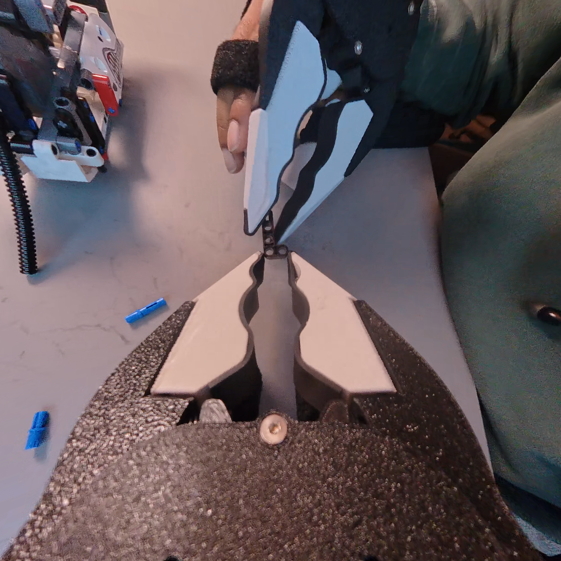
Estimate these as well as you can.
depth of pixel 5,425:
11.5 centimeters
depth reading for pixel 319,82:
12.4 centimeters
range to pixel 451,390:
18.6 centimeters
